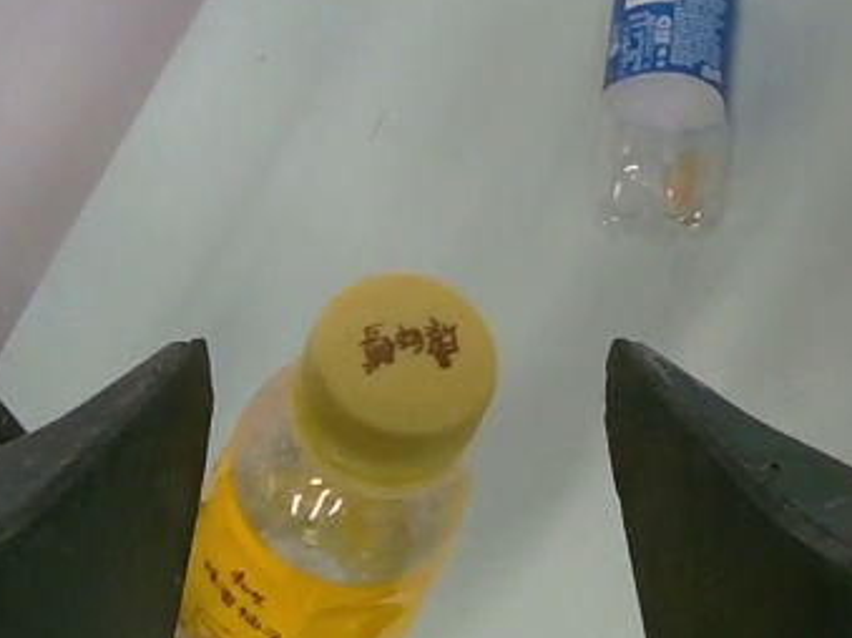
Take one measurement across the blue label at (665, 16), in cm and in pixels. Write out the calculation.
True size ~ 5.7 cm
Endpoints: (614, 10), (732, 24)
Size in the image = sqrt((732 - 614)**2 + (24 - 10)**2) = 119 px
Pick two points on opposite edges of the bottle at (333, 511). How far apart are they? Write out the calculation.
True size ~ 4.6 cm
Endpoints: (221, 455), (441, 565)
Size in the image = sqrt((441 - 221)**2 + (565 - 455)**2) = 246 px
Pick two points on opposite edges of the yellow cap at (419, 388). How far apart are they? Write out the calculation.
True size ~ 2.9 cm
Endpoints: (306, 342), (483, 415)
Size in the image = sqrt((483 - 306)**2 + (415 - 342)**2) = 191 px
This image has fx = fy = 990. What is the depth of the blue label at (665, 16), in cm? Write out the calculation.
Distance = focal length * true size / size in the image = 990 * 5.7 / 119 = 47.4 cm
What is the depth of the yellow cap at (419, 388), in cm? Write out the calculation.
Distance = focal length * true size / size in the image = 990 * 2.9 / 191 = 15.0 cm
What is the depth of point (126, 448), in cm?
10.5
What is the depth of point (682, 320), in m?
0.468
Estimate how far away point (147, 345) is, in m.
0.685
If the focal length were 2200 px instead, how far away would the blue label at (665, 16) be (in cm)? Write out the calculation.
Distance = focal length * true size / size in the image = 2200 * 5.7 / 119 = 105.4 cm
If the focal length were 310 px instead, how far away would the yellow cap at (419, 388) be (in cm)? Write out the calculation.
Distance = focal length * true size / size in the image = 310 * 2.9 / 191 = 4.7 cm
